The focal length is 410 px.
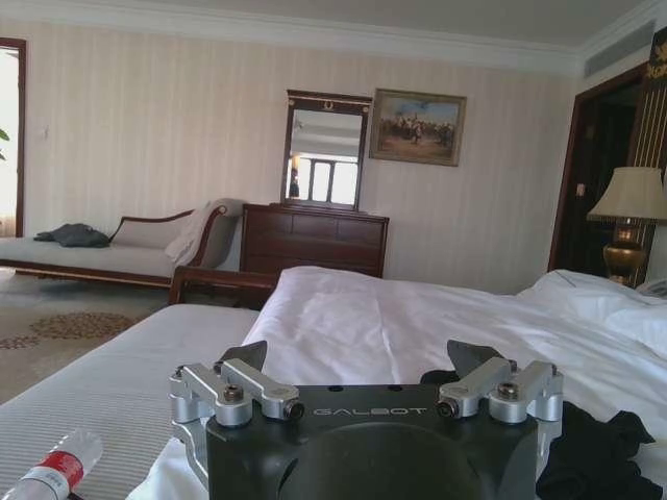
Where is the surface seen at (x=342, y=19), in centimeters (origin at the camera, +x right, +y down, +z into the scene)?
(6.0, -199.8, 344.4)

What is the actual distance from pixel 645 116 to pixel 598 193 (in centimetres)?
89.9

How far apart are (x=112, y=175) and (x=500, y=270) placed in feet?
11.93

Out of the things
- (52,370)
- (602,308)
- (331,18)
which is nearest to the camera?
(602,308)

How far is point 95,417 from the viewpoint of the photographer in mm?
811

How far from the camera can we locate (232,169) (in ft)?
12.07

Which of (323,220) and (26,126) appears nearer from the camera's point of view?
(323,220)

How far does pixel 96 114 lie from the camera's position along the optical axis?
11.916 feet

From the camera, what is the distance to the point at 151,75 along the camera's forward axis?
141.46 inches

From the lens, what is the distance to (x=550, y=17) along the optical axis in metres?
3.09

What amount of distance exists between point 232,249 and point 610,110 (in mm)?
3367

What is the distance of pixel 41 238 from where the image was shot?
3.36m

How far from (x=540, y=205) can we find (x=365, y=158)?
5.386 feet

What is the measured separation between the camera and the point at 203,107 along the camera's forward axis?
3.62 metres

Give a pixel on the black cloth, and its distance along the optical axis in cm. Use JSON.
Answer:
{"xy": [596, 458], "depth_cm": 48.7}

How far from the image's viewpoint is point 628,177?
7.782 ft

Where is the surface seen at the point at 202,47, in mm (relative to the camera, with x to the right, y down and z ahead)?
(-1158, -1824, 3564)

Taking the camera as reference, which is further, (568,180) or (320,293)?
(568,180)
